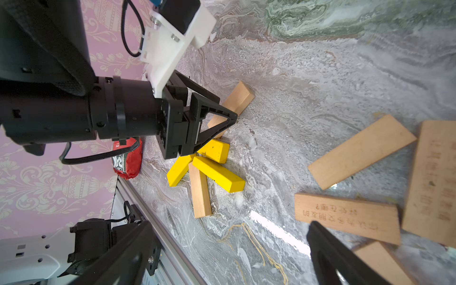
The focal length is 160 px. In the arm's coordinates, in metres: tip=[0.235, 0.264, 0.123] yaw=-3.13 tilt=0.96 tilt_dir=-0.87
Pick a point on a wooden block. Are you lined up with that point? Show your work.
Wooden block: pixel (345, 216)
Going straight down, the gripper lands at: (292, 209)
Offset right in the image ≈ 0.044 m
Offset up in the image ≈ -0.001 m
Image right, in the arm's axes = (cos(yaw), sin(yaw)) = (cos(-3.13), sin(-3.13)) = (-1.000, -0.012)
Image up, in the arm's axes = (-sin(yaw), cos(yaw)) = (0.012, -1.000)
Move = offset right · image right + offset up · image up = 0.044 · (-1.000, -0.012) + (-0.001) · (0.012, -1.000) = (-0.044, 0.000) m
New position = tip + move = (0.235, 0.264) + (-0.044, 0.000) = (0.191, 0.264) m
Length of the move = √((-0.044)² + 0.000²) = 0.044 m
Lined up (within 0.02 m)? 0.044 ≥ 0.02, so no
